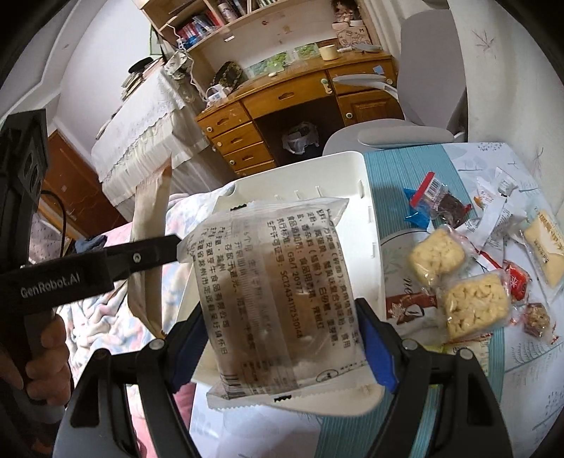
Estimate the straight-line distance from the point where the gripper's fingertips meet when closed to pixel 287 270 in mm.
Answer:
45

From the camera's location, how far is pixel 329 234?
97 mm

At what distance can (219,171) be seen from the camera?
56.63 inches

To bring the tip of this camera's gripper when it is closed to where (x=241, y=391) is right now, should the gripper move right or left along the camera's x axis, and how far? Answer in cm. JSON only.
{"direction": "left", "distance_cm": 2.0}

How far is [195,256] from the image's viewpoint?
0.10 meters

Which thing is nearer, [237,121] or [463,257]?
[463,257]

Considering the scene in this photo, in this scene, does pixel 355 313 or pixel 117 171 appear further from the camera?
pixel 117 171

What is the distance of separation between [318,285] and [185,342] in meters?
0.06

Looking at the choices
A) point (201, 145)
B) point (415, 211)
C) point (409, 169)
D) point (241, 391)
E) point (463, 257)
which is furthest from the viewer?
point (201, 145)

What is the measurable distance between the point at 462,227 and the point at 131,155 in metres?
1.95

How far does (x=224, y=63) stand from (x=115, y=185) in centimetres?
149.5

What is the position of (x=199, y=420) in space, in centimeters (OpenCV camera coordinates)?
(-13.1, 27.8, 23.4)

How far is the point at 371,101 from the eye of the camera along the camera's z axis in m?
0.86

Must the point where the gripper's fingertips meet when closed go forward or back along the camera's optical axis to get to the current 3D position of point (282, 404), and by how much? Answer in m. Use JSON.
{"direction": "forward", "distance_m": 0.021}

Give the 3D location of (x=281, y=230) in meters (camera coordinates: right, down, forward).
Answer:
(-0.001, -0.006, 0.098)

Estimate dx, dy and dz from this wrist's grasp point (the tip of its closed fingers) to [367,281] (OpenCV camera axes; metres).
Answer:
(0.107, 0.013, 0.130)

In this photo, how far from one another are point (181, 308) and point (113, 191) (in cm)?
222.8

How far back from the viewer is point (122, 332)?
0.61 metres

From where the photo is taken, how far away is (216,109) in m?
1.04

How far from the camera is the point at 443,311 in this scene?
0.18 m

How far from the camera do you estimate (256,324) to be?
8.6 centimetres

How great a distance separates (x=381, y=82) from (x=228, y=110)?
2.730 ft

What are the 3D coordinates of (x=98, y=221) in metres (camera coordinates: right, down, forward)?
(-2.628, -0.302, 2.233)

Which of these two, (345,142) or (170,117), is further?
(170,117)

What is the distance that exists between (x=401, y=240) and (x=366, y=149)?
9.57 inches

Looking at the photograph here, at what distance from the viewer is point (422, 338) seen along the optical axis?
0.19m

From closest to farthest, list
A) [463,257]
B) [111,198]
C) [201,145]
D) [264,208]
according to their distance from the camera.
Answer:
[264,208]
[463,257]
[201,145]
[111,198]
